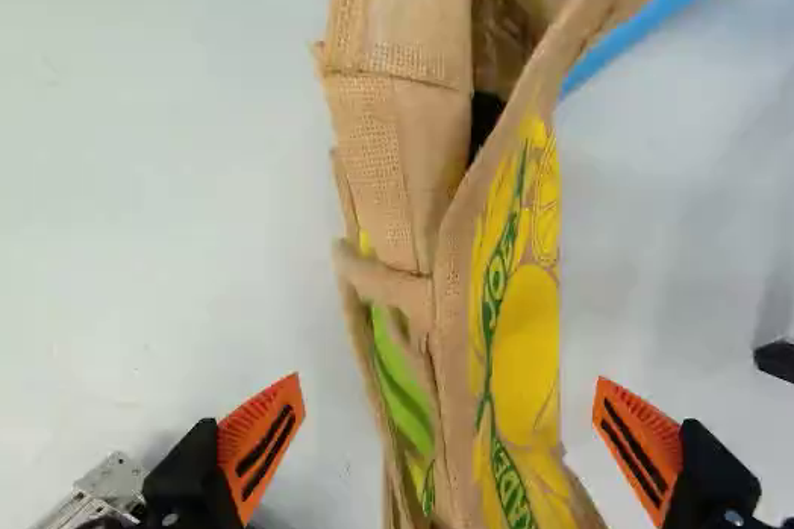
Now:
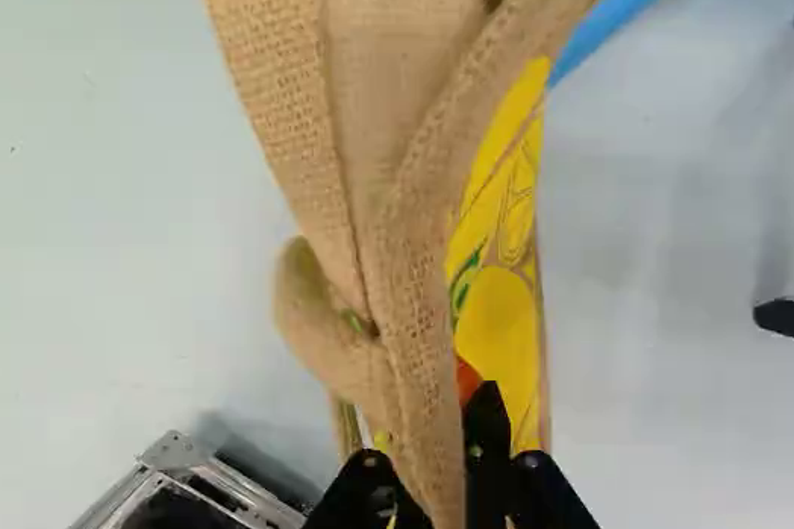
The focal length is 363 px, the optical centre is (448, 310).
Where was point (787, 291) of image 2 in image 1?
[788, 334]
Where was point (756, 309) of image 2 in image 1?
[757, 351]
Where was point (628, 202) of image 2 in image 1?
[629, 231]
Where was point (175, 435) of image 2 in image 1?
[119, 458]
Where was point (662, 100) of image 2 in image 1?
[671, 126]
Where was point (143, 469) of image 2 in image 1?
[80, 496]
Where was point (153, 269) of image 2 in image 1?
[109, 272]
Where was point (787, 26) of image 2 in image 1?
out of view
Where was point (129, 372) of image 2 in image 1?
[77, 382]
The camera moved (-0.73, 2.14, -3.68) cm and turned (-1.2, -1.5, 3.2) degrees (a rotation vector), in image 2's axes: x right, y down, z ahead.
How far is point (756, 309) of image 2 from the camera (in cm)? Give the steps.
Match in image 1: (757, 351)
Lens distortion: small
Without the rotation = (757, 351) rotated by (1.2, 1.5, -3.2) degrees = (775, 326)
Parallax in x = 775 - 756 = 19 px
Pixels from centre = 775 - 448 = 327 px
Depth = (focal length * move right - pixels from centre * move ahead) / parallax = (363 * (-0.73) - 327 * (-3.68)) / 19 = (-264.99 - (-1203.36)) / 19 = 938.37 / 19 = 49.4 cm
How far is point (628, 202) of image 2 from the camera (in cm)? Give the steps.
Match in image 1: (629, 231)
Lens distortion: small
Without the rotation = (629, 231) rotated by (1.2, 1.5, -3.2) degrees = (637, 211)
Parallax in x = 637 - 628 = 9 px, too small to triangulate
Estimated depth ~ 45.0 cm
